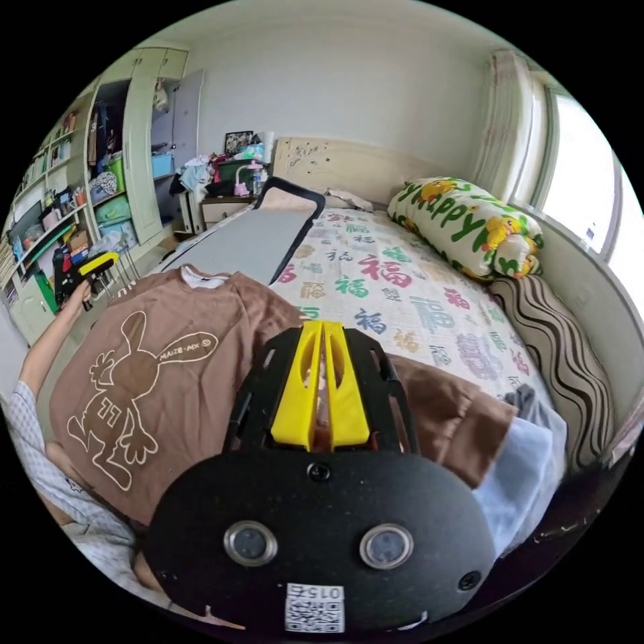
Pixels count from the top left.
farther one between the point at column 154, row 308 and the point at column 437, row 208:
the point at column 437, row 208
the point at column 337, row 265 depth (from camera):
72.4 centimeters
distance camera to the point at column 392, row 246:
96.1 centimeters
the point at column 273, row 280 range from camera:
61.5 centimeters
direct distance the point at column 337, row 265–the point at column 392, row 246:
45.6 centimeters
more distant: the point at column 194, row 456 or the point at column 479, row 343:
the point at column 479, row 343
